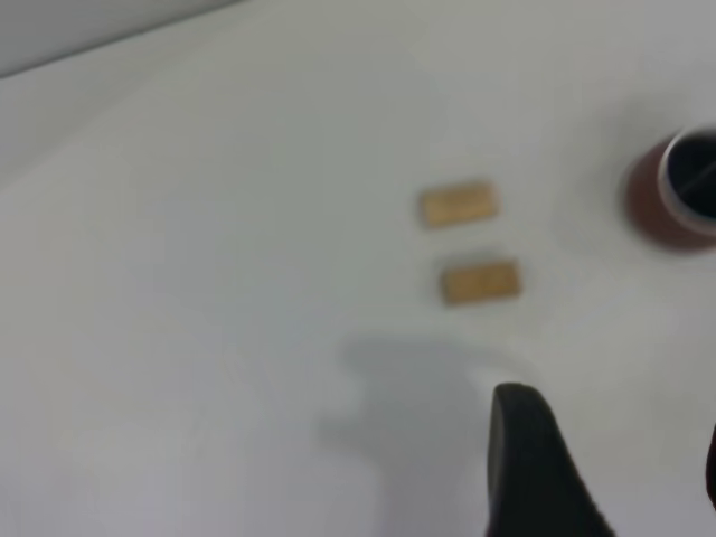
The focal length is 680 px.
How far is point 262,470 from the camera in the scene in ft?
1.968

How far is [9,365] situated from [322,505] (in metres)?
0.322

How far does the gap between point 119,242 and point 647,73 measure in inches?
19.80

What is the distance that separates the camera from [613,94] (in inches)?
23.94

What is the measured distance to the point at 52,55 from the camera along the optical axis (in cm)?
68.5

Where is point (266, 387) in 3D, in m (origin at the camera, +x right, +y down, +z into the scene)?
(-0.088, 0.099, 0.610)

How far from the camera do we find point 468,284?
0.571 meters

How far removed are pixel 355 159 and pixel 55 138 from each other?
0.298 metres

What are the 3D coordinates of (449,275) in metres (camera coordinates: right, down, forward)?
(0.070, -0.001, 0.574)

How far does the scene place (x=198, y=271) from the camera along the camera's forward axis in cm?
63.6

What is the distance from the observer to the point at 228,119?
25.74 inches

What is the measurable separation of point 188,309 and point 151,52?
258mm

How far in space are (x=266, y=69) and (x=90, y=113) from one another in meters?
0.180

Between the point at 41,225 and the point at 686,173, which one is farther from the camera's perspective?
the point at 41,225

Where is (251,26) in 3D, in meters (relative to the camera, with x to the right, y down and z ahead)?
(-0.110, -0.242, 0.665)

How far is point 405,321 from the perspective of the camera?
0.603 m

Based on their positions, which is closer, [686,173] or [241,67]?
[686,173]

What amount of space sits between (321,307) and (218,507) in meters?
0.195

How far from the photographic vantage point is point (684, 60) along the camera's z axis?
604 mm

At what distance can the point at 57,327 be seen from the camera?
646 mm
